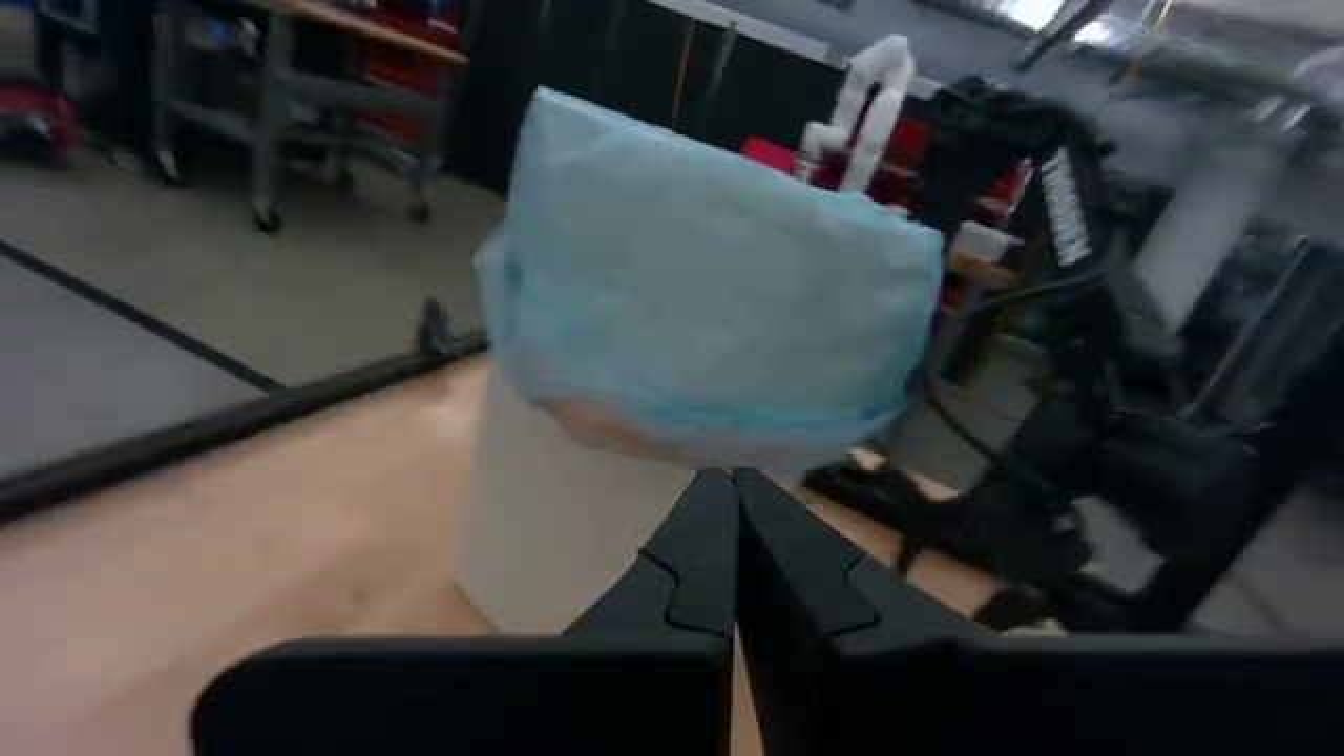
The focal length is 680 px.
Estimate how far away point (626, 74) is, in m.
4.331
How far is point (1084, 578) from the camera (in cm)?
69.1
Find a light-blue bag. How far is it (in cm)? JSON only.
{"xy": [710, 292], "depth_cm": 27.7}
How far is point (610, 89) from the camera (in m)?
4.395
